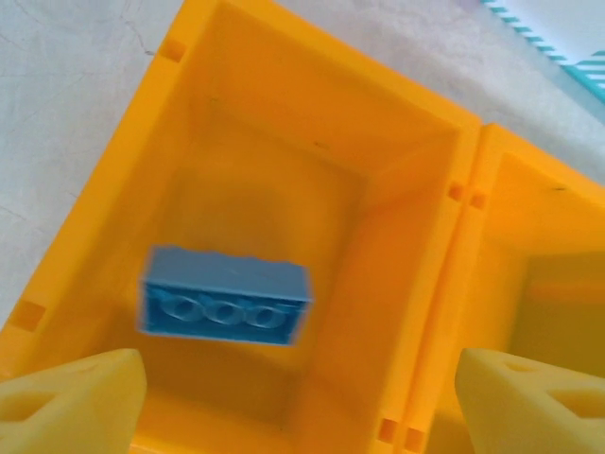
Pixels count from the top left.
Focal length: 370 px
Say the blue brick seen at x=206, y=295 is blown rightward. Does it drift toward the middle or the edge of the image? the middle
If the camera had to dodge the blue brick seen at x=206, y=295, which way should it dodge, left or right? right
